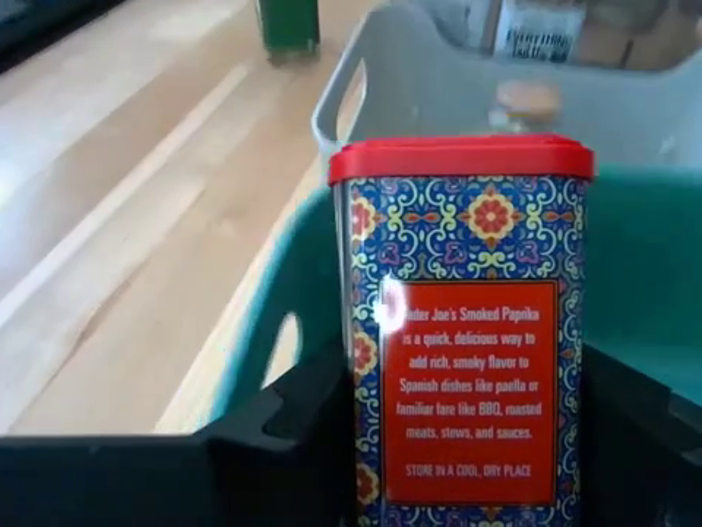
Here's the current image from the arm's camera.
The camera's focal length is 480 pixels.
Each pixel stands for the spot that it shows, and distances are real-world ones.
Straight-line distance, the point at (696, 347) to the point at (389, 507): 153 millimeters.
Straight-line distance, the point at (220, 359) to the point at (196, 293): 38 millimeters.
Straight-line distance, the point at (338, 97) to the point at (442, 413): 147 millimeters.
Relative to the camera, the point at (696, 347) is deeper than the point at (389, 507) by 89 millimeters.
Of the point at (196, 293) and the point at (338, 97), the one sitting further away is the point at (196, 293).
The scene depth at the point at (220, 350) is 199 millimeters.
